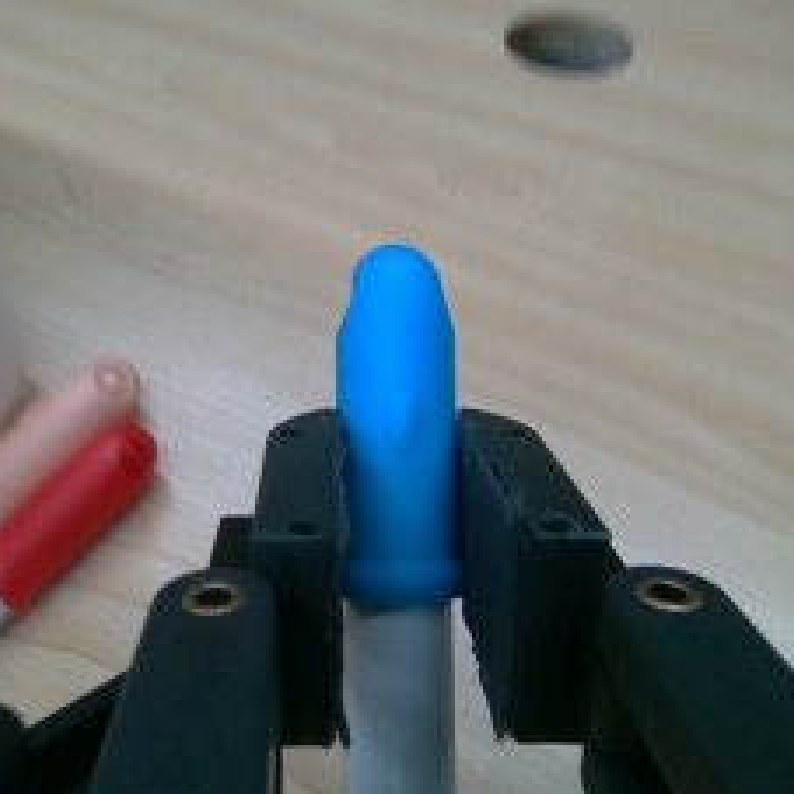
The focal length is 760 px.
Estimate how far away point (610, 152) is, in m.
0.251
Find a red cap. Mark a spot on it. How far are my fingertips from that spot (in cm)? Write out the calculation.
Where the fingertips would meet: at (394, 464), depth ≈ 11.2 cm
Red cap: at (29, 550), depth ≈ 15.2 cm
Forward = object depth − fingertip depth = 15.2 − 11.2 = 4.0 cm
Right of the fingertips ≈ -7.0 cm
Down from the fingertips ≈ 2.0 cm
Distance = √(forward² + right² + down²) = √(4.0² + (-7.0)² + 2.0²) = 8.3 cm
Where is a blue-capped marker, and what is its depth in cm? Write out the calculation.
Location: (393, 341)
Opposite edges: (345, 426), (453, 423)
Apparent size = √((453 − 345)² + (426 − 423)²) = 108 px
Physical size ≈ 1.4 cm
Depth = focal length × physical size / apparent size = 760 × 1.4 / 108 = 9.9 cm
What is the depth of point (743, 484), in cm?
17.6
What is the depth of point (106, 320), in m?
0.210
